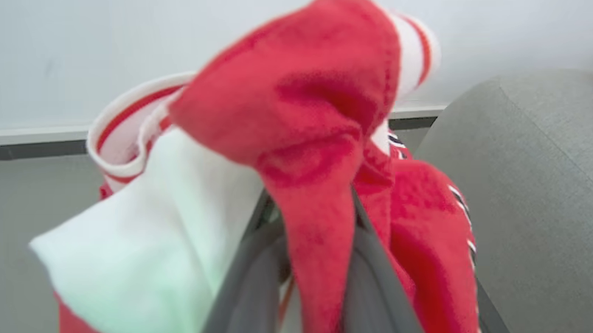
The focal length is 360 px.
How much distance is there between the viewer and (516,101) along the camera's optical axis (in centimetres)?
50.6

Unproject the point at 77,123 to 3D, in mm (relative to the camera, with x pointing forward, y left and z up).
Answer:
(649, 398, 79)

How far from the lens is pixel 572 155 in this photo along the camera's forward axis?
0.440 metres

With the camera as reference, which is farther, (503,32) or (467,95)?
(503,32)

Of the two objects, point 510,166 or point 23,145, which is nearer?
point 510,166

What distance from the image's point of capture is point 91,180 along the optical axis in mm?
665

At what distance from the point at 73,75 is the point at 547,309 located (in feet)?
2.523

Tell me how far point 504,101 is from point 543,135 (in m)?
0.078

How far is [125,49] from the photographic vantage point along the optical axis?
1.877 feet

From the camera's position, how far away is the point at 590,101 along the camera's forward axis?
49.0cm

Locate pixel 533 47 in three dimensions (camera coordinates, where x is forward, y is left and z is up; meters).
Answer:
(0.849, -0.584, 0.293)

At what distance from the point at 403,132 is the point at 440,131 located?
31.8 cm

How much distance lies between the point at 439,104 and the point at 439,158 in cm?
36.2

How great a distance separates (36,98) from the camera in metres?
0.589

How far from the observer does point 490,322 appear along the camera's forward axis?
0.560 metres

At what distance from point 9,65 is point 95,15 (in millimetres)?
159

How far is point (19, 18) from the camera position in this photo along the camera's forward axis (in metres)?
0.491

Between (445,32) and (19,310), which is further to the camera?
(445,32)

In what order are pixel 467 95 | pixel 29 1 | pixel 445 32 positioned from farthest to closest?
pixel 445 32 > pixel 467 95 > pixel 29 1

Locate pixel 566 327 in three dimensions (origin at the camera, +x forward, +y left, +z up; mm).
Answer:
(430, -328, -196)

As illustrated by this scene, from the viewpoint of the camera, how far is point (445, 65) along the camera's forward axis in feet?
2.675

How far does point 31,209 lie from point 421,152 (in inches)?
27.04

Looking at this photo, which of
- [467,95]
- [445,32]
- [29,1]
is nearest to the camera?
[29,1]
